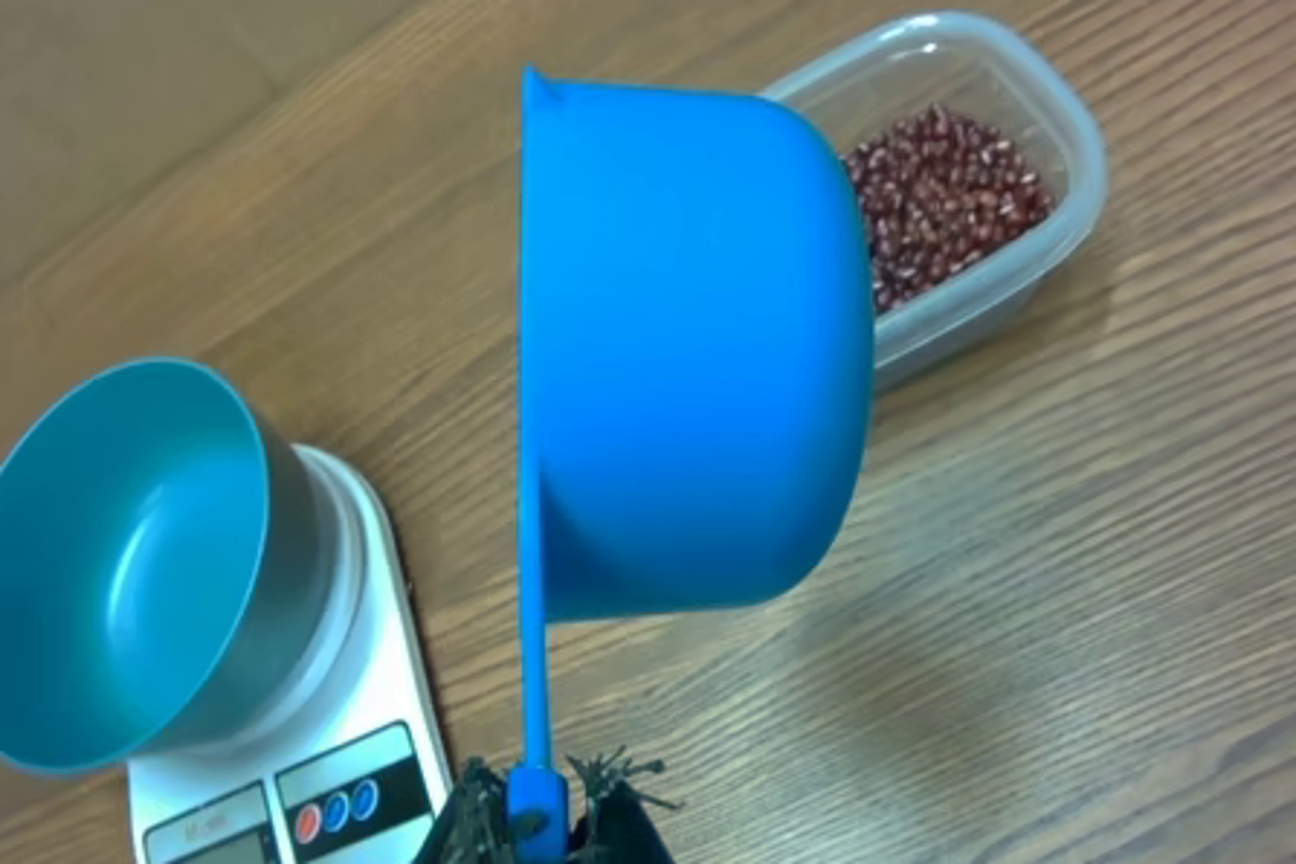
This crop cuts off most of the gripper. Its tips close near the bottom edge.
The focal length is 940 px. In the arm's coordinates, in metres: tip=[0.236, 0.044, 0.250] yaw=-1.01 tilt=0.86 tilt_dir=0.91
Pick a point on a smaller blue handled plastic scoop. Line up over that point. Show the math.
Smaller blue handled plastic scoop: pixel (691, 227)
Where the gripper would land: (860, 833)
Gap right in the image ~ 0.019 m, ignoring height (the point only appears left of the landing spot because of the viewpoint)
Gap up in the image ~ 0.059 m
Image right, in the arm's axes = (cos(yaw), sin(yaw)) = (cos(-1.01), sin(-1.01)) = (0.532, -0.847)
Image up, in the arm's axes = (-sin(yaw), cos(yaw)) = (0.847, 0.532)
Move = gap right * image right + gap up * image up = 0.019 * (0.532, -0.847) + 0.059 * (0.847, 0.532) = (0.060, 0.015) m
Target = tip + move = (0.236, 0.044) + (0.060, 0.015) = (0.296, 0.059) m
Distance to move = sqrt(0.060**2 + 0.015**2) = 0.062 m
Lined up before the move (within 0.02 m)? 0.062 >= 0.02, so no
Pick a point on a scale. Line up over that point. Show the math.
Scale: pixel (279, 816)
Where the gripper would land: (860, 833)
Gap right in the image ~ -0.233 m
Gap up in the image ~ 0.006 m
Image right, in the arm's axes = (cos(yaw), sin(yaw)) = (cos(-1.01), sin(-1.01)) = (0.532, -0.847)
Image up, in the arm's axes = (-sin(yaw), cos(yaw)) = (0.847, 0.532)
Move = gap right * image right + gap up * image up = -0.233 * (0.532, -0.847) + 0.006 * (0.847, 0.532) = (-0.119, 0.201) m
Target = tip + move = (0.236, 0.044) + (-0.119, 0.201) = (0.117, 0.245) m
Distance to move = sqrt((-0.119)**2 + 0.201**2) = 0.234 m
Lined up before the move (within 0.02 m)? 0.234 >= 0.02, so no
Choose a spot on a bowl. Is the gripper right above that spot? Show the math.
Bowl: pixel (137, 598)
Where the gripper would land: (860, 833)
Gap right in the image ~ -0.313 m
Gap up in the image ~ 0.102 m
Image right, in the arm's axes = (cos(yaw), sin(yaw)) = (cos(-1.01), sin(-1.01)) = (0.532, -0.847)
Image up, in the arm's axes = (-sin(yaw), cos(yaw)) = (0.847, 0.532)
Move = gap right * image right + gap up * image up = -0.313 * (0.532, -0.847) + 0.102 * (0.847, 0.532) = (-0.080, 0.319) m
Target = tip + move = (0.236, 0.044) + (-0.080, 0.319) = (0.156, 0.363) m
Distance to move = sqrt((-0.080)**2 + 0.319**2) = 0.329 m
Lined up (within 0.02 m)? 0.329 >= 0.02, so no
